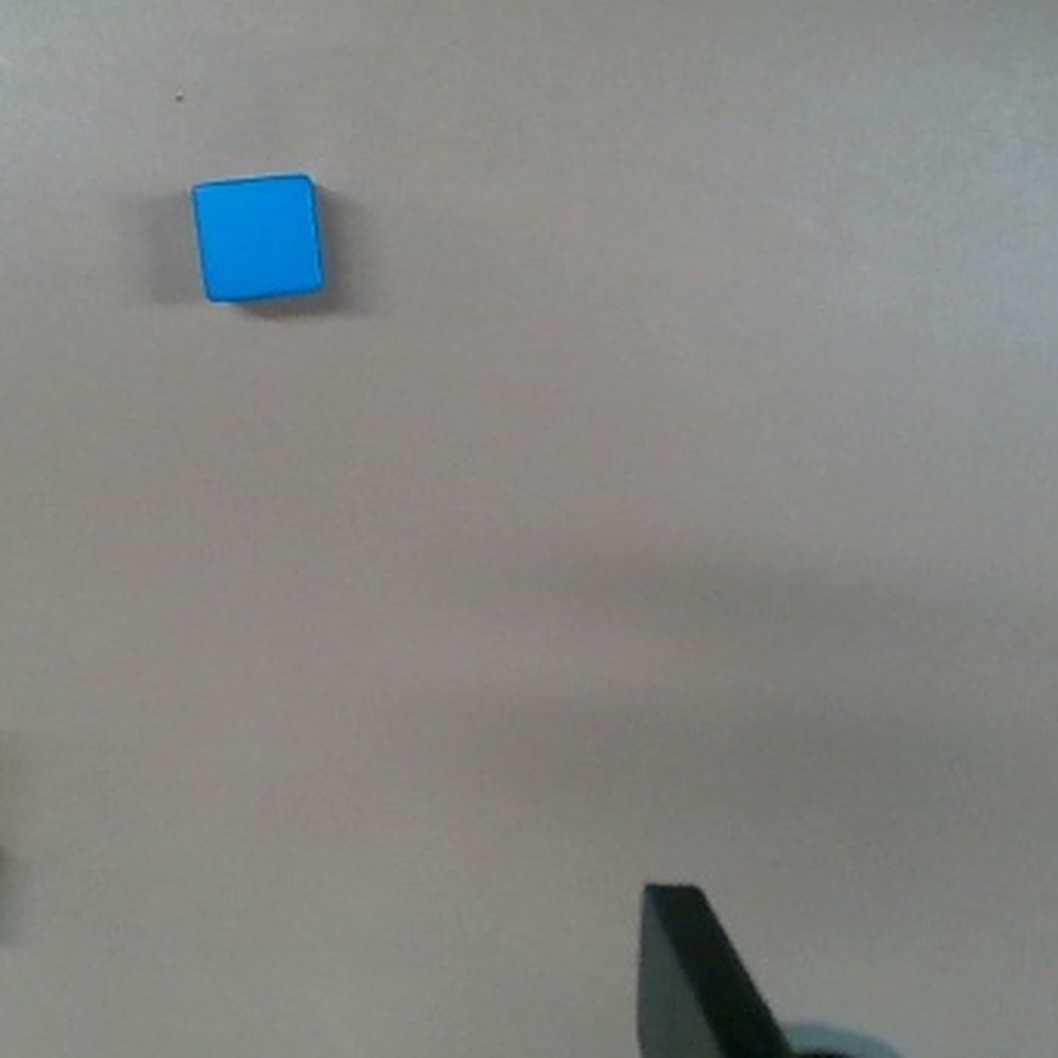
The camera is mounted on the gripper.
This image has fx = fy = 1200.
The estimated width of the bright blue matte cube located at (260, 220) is 2 inches.
